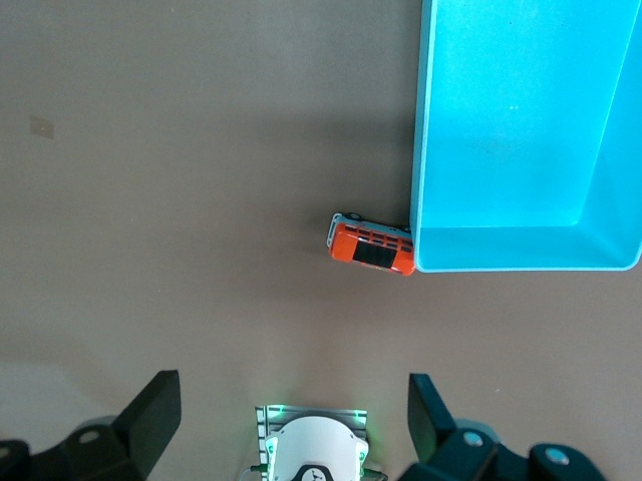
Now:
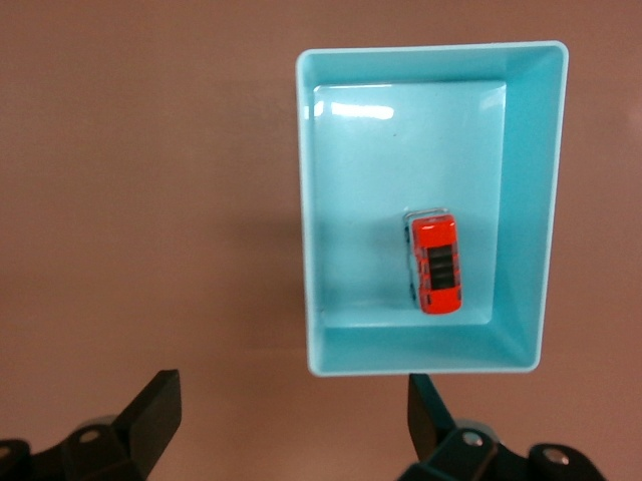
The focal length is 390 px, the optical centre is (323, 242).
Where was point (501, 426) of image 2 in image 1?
[568, 319]
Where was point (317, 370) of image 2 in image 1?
[421, 267]
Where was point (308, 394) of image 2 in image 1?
[392, 289]
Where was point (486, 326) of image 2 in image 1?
[574, 227]
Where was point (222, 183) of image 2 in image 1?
[319, 80]
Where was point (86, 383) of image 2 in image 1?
[185, 278]
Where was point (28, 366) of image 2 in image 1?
[131, 263]
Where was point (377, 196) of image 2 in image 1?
[482, 94]
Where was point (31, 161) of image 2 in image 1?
[118, 57]
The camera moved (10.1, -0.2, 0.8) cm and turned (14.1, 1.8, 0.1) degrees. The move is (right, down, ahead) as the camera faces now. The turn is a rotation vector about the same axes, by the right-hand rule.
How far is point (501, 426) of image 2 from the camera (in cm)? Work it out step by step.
In image 1: (568, 319)
Lens distortion: small
Corrected for the turn = (568, 319) rotated by (-14.1, -1.8, -0.1) degrees = (571, 423)
Parallax in x = 571 - 501 = 70 px
Pixels from centre = 571 - 323 = 248 px
Depth = (focal length * move right - pixels from centre * move ahead) / parallax = (390 * 10.1 - 248 * 0.8) / 70 = (3939 - 198.4) / 70 = 3740.6 / 70 = 53.4 cm
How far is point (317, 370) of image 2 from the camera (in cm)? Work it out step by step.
In image 1: (421, 267)
Lens distortion: small
Corrected for the turn = (421, 267) rotated by (-14.1, -1.8, -0.1) degrees = (412, 366)
Parallax in x = 412 - 317 = 95 px
Pixels from centre = 412 - 323 = 89 px
Depth = (focal length * move right - pixels from centre * move ahead) / parallax = (390 * 10.1 - 89 * 0.8) / 95 = (3939 - 71.2) / 95 = 3867.8 / 95 = 40.7 cm
